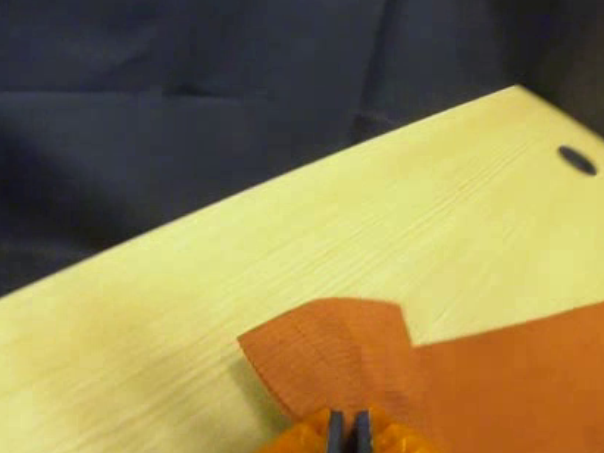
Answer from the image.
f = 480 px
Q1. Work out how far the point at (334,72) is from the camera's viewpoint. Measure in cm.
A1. Looks like 60.4 cm.

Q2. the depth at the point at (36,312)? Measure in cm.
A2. Roughly 18.7 cm from the viewpoint.

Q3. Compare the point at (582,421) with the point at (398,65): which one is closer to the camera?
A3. The point at (582,421) is the nearer one.

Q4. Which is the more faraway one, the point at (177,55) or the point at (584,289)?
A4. The point at (177,55), by depth.

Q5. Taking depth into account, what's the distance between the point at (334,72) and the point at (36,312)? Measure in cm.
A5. It comes to 52.8 cm.

